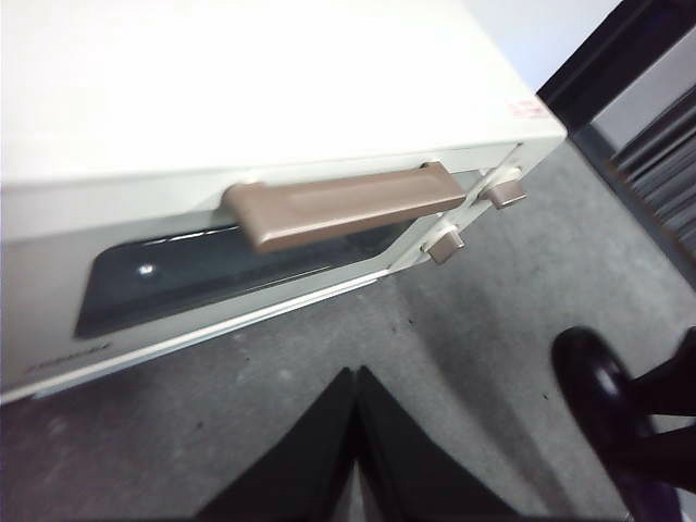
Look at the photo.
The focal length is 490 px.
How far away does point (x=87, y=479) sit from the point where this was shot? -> 27.7 centimetres
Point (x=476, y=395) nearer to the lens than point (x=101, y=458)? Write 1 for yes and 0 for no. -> 0
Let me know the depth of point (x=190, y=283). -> 25.8 centimetres
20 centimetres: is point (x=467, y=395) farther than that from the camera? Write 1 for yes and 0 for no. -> 1
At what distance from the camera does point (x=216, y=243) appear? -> 23.2 centimetres
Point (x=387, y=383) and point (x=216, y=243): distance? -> 23.5 centimetres
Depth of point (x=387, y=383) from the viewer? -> 41.7 centimetres
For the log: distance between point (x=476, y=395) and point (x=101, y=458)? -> 31.2 centimetres
